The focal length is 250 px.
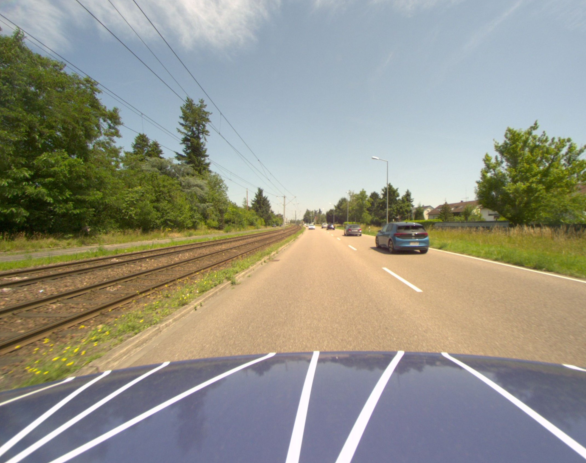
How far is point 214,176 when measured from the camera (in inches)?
1824

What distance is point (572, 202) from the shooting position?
17.4 m

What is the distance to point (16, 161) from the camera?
14.8 meters

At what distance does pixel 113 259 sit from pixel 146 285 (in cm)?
602

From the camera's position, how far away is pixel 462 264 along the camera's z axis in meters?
9.07

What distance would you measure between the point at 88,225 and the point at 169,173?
17.2m

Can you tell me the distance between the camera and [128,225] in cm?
2563

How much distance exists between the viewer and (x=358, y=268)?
901 cm

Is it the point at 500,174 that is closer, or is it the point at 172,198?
the point at 500,174

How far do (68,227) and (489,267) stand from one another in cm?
2493

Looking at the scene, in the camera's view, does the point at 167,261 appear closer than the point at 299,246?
Yes

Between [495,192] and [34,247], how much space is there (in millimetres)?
35647

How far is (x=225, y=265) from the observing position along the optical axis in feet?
34.4

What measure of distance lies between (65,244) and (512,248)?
26648 millimetres

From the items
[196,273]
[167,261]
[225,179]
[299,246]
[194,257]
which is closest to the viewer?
[196,273]

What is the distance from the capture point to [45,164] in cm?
1578

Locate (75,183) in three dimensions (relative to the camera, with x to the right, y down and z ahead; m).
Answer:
(-14.42, -3.24, 18.19)

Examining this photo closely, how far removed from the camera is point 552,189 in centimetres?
2241

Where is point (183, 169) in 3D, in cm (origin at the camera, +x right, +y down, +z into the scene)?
(-1575, -907, 3824)

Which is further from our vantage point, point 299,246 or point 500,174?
point 500,174

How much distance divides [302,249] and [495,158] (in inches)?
870

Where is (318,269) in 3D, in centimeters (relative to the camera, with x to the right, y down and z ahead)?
(98, 140, 921)

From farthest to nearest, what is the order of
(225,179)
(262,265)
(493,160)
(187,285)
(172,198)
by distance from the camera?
(225,179) → (172,198) → (493,160) → (262,265) → (187,285)
